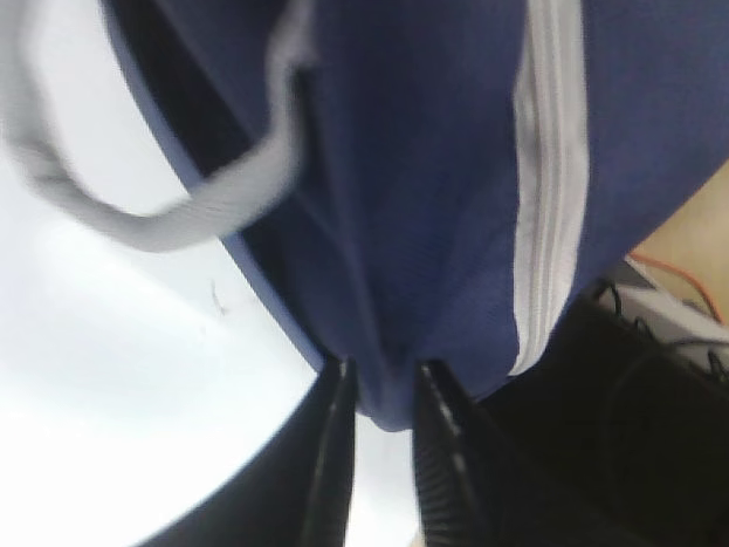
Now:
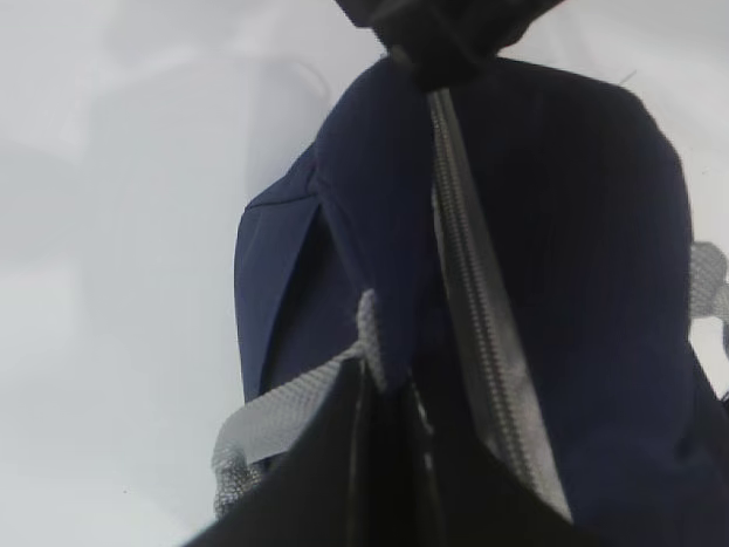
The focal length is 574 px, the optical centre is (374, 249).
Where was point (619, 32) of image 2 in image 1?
out of view
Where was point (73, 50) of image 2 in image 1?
out of view
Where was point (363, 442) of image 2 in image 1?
on the gripper
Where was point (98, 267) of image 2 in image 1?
out of view
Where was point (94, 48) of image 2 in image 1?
out of view
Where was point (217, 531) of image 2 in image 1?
on the gripper
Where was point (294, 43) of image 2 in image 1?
out of view
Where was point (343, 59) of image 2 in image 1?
out of view
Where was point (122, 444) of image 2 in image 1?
out of view
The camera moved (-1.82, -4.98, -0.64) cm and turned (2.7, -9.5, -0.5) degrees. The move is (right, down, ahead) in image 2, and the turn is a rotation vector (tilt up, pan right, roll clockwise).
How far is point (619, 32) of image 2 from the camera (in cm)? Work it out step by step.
Same point in image 1: out of view, so can't triangulate
Depth: about 35.2 cm
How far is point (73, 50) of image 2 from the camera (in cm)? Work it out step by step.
Same point in image 1: out of view, so can't triangulate
Depth: about 38.2 cm
